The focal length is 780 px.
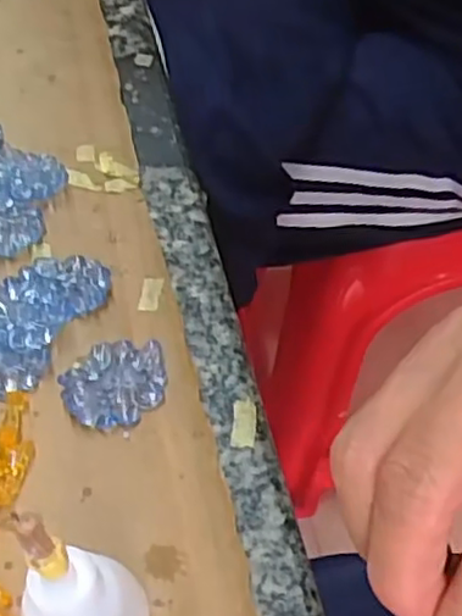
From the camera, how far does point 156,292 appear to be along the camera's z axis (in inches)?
11.78

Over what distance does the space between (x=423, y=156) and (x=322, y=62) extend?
0.327 ft

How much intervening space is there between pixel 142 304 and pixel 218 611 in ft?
0.392

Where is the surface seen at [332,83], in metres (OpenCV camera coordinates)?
(0.062, -0.139, 0.511)

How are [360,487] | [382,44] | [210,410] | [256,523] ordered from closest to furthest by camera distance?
[360,487], [256,523], [210,410], [382,44]

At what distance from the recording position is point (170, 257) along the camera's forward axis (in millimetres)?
317

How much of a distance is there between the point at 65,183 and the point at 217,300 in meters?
0.082

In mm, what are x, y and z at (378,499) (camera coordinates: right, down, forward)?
(32, 42, 171)

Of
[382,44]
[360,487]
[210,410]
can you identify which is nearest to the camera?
[360,487]

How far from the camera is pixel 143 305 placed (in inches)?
11.66

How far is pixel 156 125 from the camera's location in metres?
0.364

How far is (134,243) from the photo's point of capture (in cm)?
31.6

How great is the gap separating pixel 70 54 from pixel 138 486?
0.226 m

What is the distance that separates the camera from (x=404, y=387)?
0.599 ft

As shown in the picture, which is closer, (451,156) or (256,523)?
(256,523)

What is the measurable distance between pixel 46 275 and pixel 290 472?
732 mm

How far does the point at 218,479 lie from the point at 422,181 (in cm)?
36.8

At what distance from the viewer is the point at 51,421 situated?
0.264 m

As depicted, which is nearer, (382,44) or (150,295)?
(150,295)

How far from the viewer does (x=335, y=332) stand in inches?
32.00

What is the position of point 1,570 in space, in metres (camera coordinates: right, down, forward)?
(-0.071, 0.081, 0.232)

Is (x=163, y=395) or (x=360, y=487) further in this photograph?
(x=163, y=395)

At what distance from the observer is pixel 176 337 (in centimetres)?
28.6
